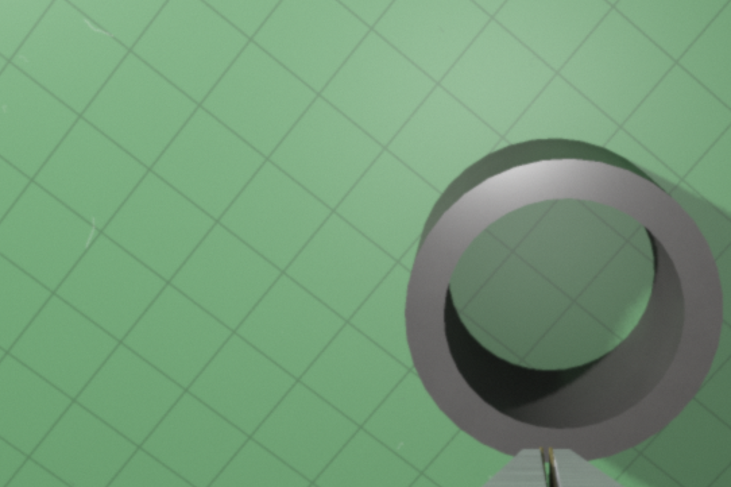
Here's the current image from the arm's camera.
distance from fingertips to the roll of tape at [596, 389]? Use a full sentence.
From the end effector fingertips to the roll of tape it is 15.3cm.
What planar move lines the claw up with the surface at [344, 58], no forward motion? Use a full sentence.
Relative to where the gripper currently aims, the surface at [344, 58] lies 6.1cm left and 6.6cm up.
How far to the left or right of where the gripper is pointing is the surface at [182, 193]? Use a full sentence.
The lateral move that lines the hand up with the surface at [182, 193] is 12.1cm left.
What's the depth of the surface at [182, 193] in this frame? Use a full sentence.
Relative to the camera, the surface at [182, 193] sits at a depth of 31.0cm.
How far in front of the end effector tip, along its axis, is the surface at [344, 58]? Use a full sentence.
The forward offset of the surface at [344, 58] from the gripper's fingertips along the gripper's pointing direction is 16.7cm.
